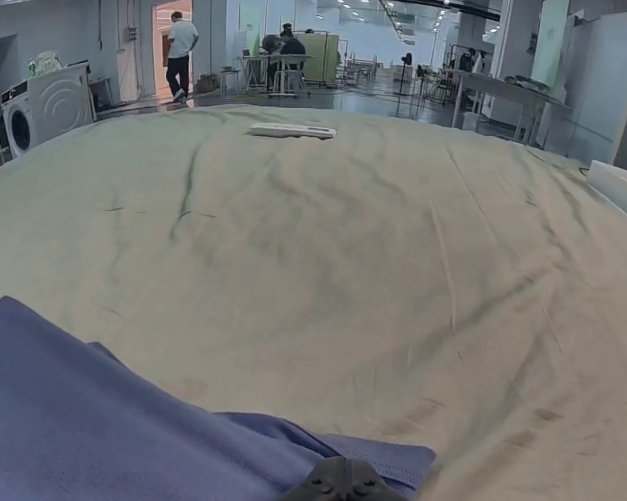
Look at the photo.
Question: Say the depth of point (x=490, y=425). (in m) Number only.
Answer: 0.128

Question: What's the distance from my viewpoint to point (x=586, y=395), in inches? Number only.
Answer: 5.4

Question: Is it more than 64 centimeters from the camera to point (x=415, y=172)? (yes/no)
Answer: No

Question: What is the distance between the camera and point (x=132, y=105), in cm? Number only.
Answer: 577.7

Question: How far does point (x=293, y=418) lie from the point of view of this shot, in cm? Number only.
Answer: 13.4

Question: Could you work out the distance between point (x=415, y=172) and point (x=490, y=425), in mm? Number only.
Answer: 370

